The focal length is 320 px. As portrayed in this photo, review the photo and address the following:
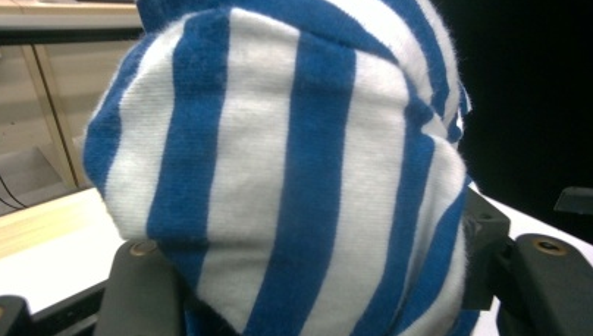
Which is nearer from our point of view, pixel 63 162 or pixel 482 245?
pixel 482 245

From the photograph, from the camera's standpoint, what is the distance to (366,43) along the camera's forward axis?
5.7 centimetres

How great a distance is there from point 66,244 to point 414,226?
0.38 meters

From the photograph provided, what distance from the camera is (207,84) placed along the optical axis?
5.3 cm

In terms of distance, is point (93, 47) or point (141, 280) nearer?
point (141, 280)

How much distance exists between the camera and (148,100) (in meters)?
0.05

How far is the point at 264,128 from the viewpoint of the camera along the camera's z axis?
5.4cm

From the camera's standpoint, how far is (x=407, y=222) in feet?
0.20

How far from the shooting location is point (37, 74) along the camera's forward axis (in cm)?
110.1

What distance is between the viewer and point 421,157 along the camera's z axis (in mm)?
60

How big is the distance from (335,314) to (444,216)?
2.9 cm

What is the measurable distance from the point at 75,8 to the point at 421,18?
4.408ft

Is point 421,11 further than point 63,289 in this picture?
No

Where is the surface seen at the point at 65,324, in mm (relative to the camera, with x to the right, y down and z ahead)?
(-50, 34, 68)

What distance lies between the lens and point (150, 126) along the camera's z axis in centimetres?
5.4

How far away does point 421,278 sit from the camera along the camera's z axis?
6.5 cm

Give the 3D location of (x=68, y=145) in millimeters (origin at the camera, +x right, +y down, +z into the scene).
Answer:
(-925, -89, 1278)

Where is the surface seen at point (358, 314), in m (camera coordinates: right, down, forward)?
(0.012, 0.029, 0.062)

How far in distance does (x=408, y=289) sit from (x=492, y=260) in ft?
0.10

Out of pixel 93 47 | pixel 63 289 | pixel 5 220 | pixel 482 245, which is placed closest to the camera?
pixel 482 245

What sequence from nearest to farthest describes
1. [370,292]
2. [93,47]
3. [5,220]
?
[370,292] → [5,220] → [93,47]

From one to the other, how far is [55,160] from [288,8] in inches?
61.43

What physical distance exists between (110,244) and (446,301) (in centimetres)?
35.5
